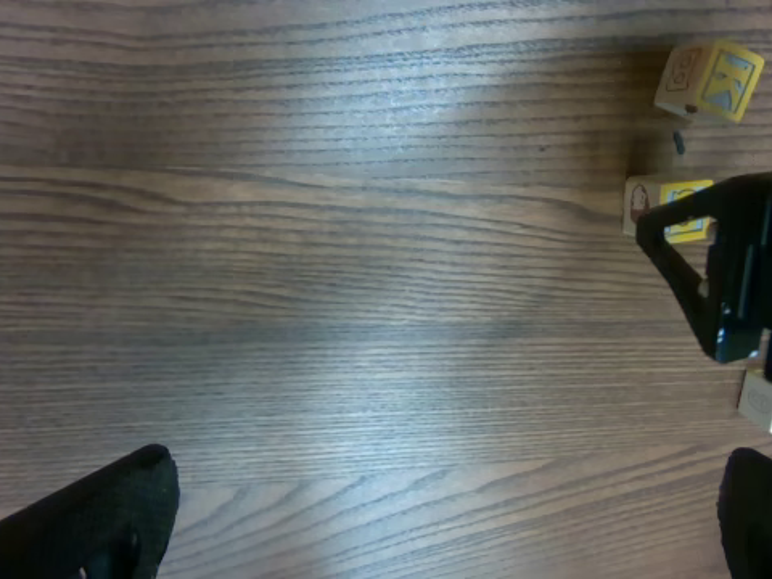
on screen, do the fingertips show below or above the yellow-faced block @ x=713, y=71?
The fingertips appear below the yellow-faced block @ x=713, y=71 in the 2D image.

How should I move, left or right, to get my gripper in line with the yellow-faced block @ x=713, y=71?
Right, no doubt.

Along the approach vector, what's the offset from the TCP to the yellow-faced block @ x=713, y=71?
About 18.4 cm, forward only.

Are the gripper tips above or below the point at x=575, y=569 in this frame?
The gripper tips appear above the point at x=575, y=569 in the frame.

